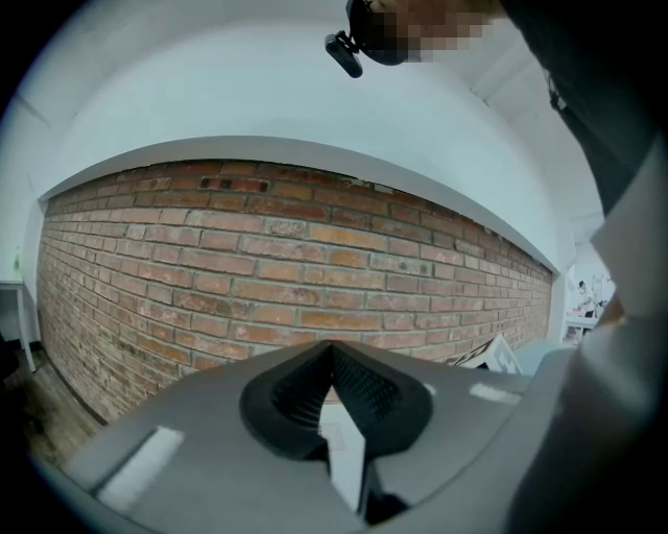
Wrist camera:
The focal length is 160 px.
Give me the direct distance from the spot at (225, 278) to the spot at (371, 292). I need it in cm.
Answer: The distance is about 39.4 cm.
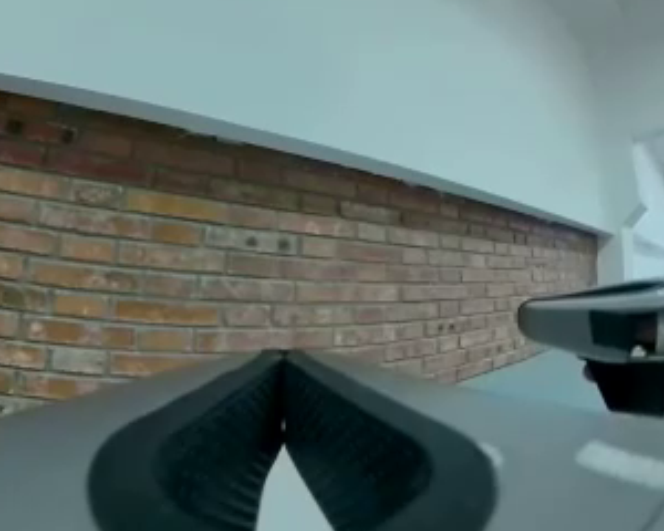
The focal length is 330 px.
Give me the direct distance from the spot at (417, 408) to the spot at (346, 498). I need it in cm.
Answer: The distance is about 3.9 cm.
